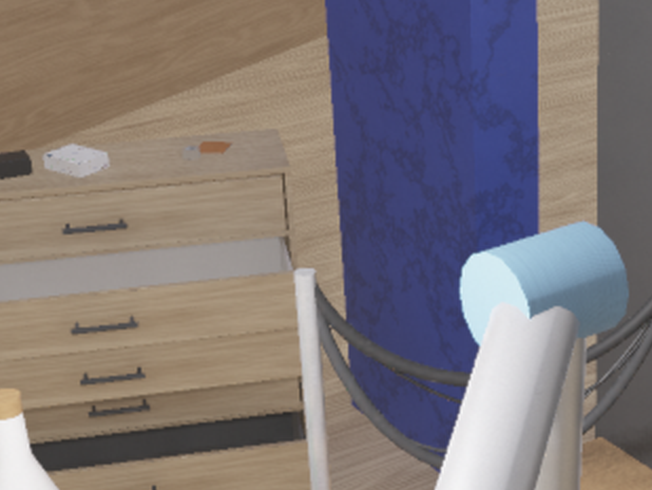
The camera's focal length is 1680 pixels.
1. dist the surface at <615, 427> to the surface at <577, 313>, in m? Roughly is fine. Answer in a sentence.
The vector from the surface at <615, 427> to the surface at <577, 313> has a length of 0.8 metres.
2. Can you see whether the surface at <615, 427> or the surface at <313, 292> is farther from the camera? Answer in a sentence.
Of the pair the surface at <615, 427> and the surface at <313, 292>, the one farther out is the surface at <615, 427>.
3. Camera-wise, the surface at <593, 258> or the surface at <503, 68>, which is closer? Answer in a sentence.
For the surface at <593, 258> versus the surface at <503, 68>, closer to the camera is the surface at <593, 258>.
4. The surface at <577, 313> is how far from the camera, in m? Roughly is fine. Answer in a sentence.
The surface at <577, 313> appears at a camera distance of 1.2 metres.
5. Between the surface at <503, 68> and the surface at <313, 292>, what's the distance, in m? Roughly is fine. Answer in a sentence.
The estimated distance from the surface at <313, 292> to the surface at <503, 68> is 1.5 metres.
